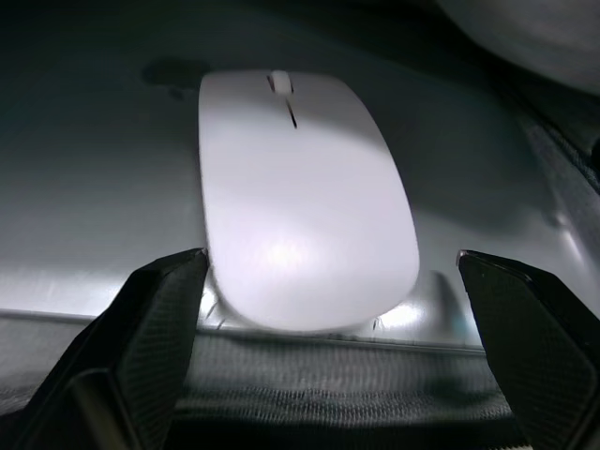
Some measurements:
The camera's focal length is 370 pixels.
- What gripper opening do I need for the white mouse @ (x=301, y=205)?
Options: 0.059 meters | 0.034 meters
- 0.059 meters
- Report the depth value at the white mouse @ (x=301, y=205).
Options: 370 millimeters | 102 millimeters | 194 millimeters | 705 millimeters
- 102 millimeters
